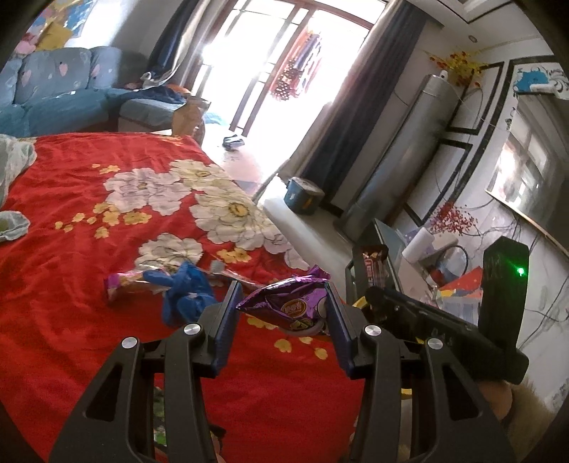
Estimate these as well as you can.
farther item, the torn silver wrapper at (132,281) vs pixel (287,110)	Pixel (287,110).
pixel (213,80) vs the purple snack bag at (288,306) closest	The purple snack bag at (288,306).
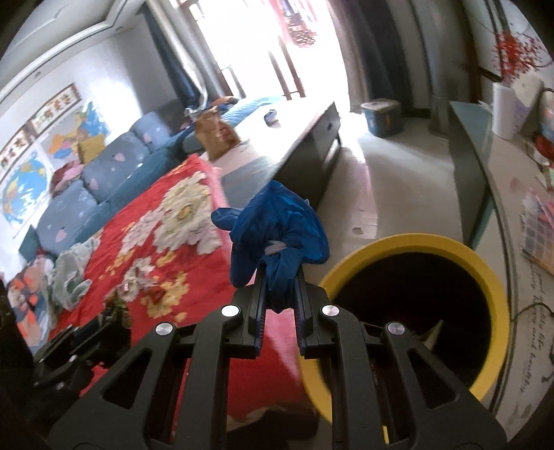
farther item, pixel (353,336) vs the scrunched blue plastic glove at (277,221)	The scrunched blue plastic glove at (277,221).
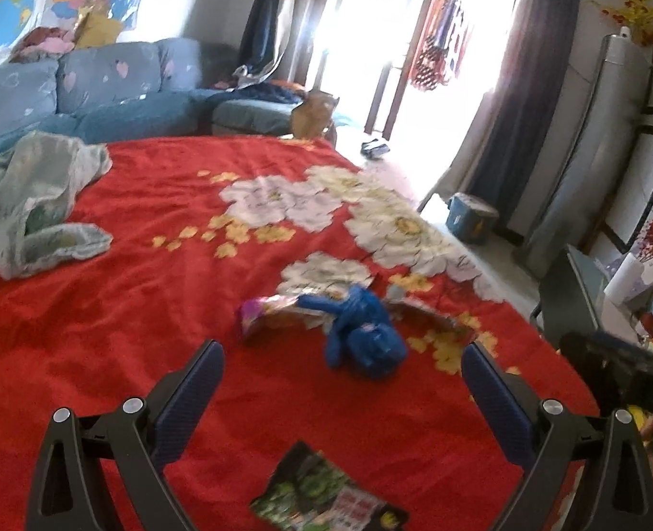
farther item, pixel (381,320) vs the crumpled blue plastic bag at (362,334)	Pixel (381,320).
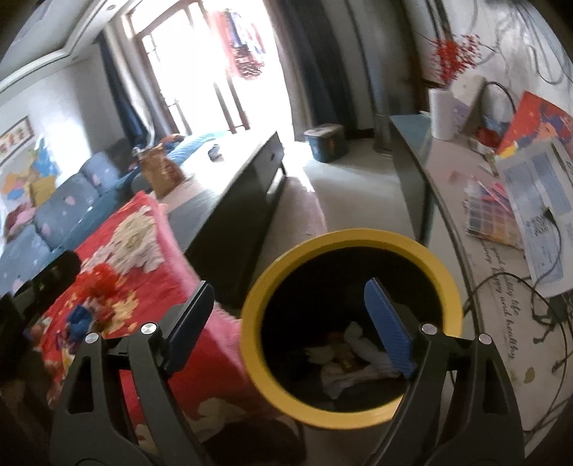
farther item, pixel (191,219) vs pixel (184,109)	Pixel (184,109).
